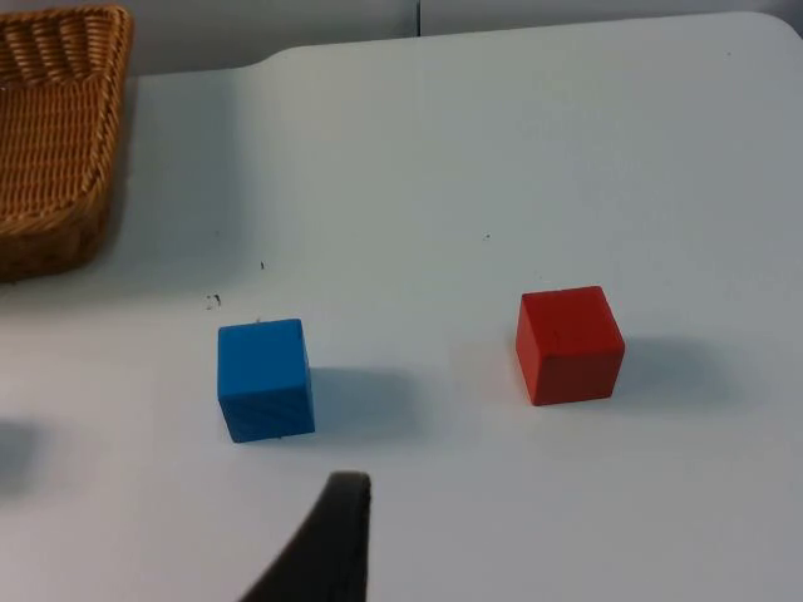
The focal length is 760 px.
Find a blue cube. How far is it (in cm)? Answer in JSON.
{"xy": [264, 378], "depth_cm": 42.3}
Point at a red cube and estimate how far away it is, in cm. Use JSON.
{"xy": [571, 345], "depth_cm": 42.9}
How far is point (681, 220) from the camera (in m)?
0.57
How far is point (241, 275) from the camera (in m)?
0.55
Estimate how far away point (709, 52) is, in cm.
71.3
